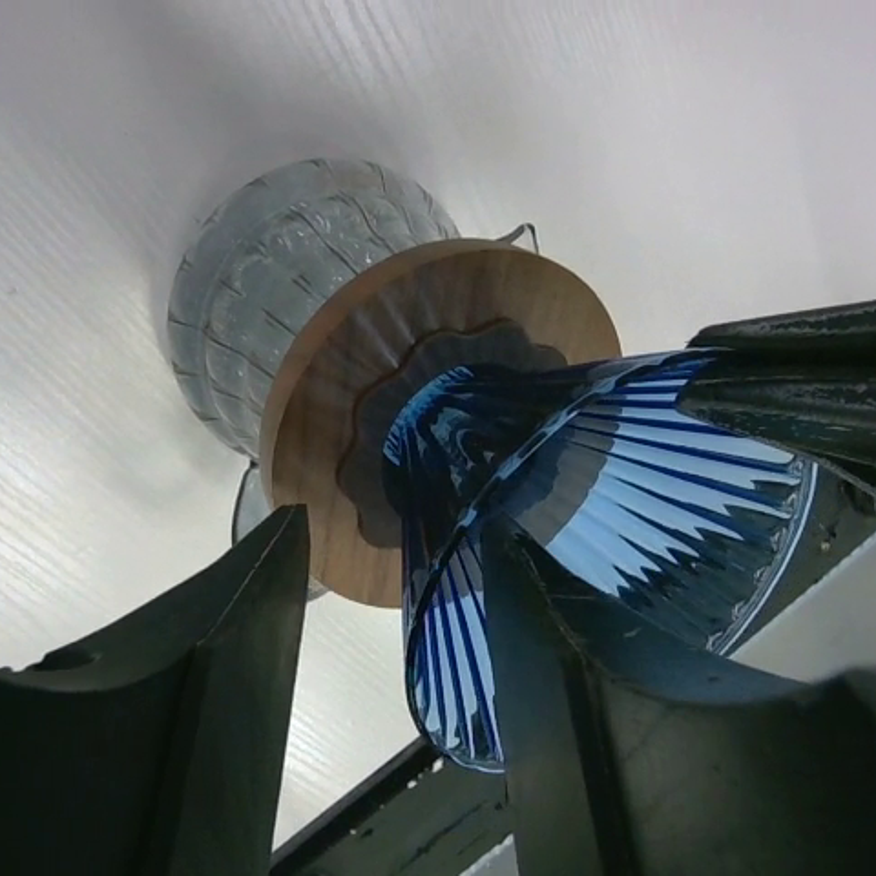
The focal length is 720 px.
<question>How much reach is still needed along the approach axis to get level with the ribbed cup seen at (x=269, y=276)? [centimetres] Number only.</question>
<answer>8.7</answer>
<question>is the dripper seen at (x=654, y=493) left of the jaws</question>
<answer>no</answer>
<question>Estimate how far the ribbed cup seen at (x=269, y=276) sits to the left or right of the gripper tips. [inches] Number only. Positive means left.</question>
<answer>+1.4</answer>
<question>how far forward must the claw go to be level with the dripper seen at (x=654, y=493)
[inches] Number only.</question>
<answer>0.6</answer>
